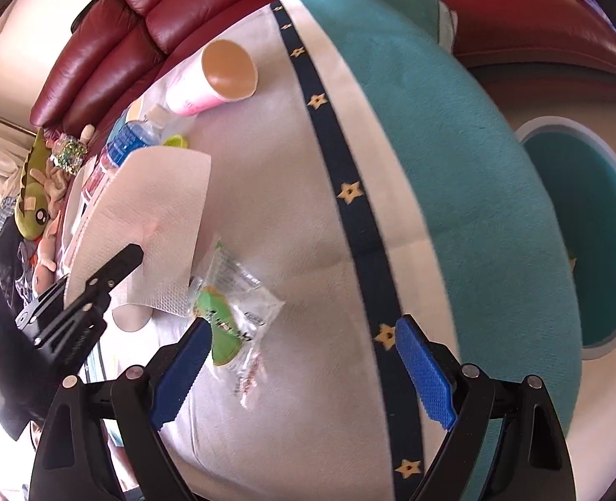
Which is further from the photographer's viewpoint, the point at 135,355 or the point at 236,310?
the point at 135,355

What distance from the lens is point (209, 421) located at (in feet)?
0.536

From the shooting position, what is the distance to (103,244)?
0.129 metres

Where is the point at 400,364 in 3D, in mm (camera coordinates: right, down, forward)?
(51, 62, 124)

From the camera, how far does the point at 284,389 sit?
0.146 metres

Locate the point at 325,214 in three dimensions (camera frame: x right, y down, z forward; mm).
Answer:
(11, -22, 159)

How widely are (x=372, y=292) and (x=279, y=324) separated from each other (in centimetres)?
6.2

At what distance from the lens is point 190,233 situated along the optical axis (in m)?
0.179

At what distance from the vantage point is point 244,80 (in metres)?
0.209

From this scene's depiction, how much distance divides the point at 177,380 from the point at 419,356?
89mm

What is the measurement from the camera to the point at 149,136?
9.59 inches

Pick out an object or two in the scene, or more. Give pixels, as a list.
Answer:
- green-and-clear snack wrapper (233, 308)
- teal bin (586, 237)

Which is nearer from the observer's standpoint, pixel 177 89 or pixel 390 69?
pixel 390 69

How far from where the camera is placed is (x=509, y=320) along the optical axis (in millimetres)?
103

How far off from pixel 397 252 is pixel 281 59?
233mm

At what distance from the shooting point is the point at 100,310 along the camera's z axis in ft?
0.374

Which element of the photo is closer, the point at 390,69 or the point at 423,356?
the point at 423,356

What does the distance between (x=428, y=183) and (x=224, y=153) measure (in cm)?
17.3
